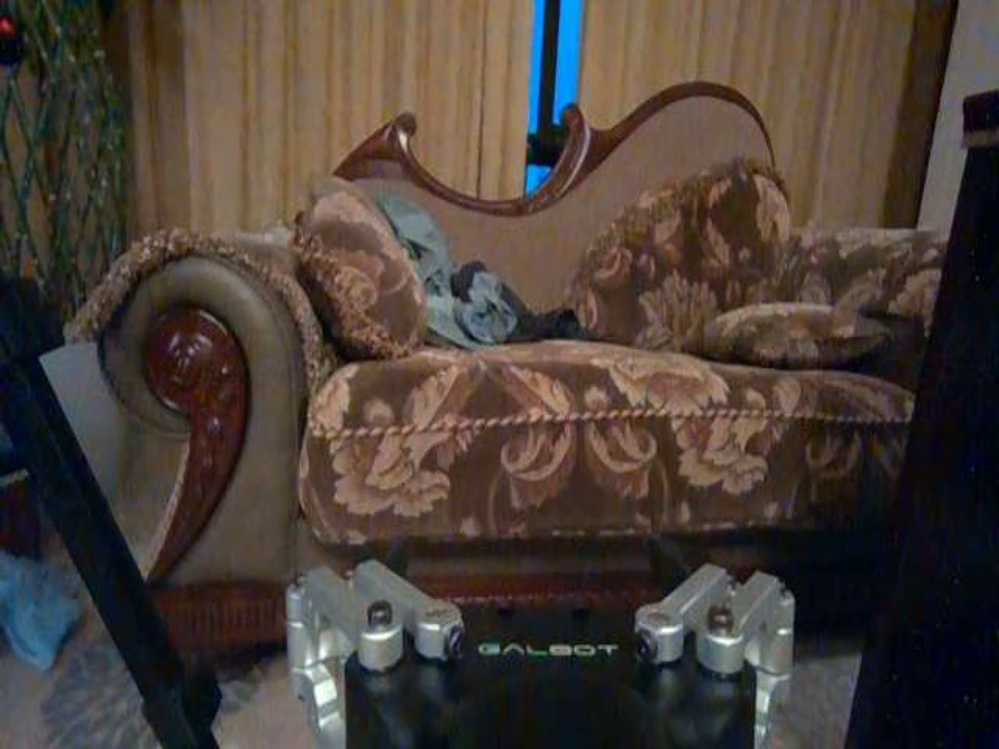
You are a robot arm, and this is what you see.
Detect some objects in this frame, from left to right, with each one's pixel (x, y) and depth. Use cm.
- teal cloth: [38, 606], 95.4 cm
- green lattice plant decoration: [63, 164], 153.5 cm
- beige curtain: [238, 105], 203.5 cm
- floral throw pillow: [366, 291], 93.4 cm
- teal cloth: [486, 319], 140.0 cm
- floral throw pillow: [704, 245], 157.2 cm
- brown floral sofa: [750, 376], 103.0 cm
- floral throw pillow: [782, 334], 117.3 cm
- beige curtain: [826, 78], 260.5 cm

